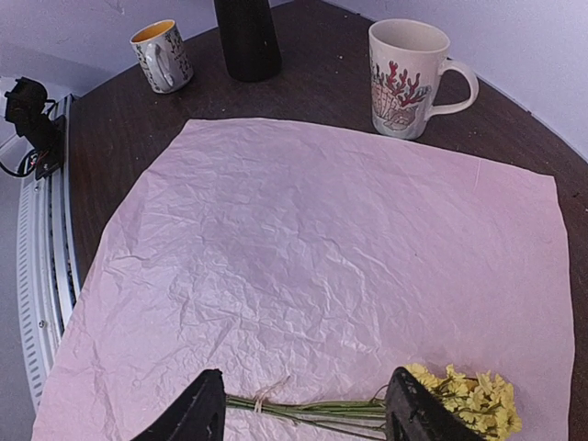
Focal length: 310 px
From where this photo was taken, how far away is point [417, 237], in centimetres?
31 centimetres.

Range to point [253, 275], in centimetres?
30 centimetres.

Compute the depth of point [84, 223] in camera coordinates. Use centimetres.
37 centimetres.

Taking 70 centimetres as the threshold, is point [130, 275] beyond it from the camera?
No.

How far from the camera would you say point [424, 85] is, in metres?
0.30 metres.

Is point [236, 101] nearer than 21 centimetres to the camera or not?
No.

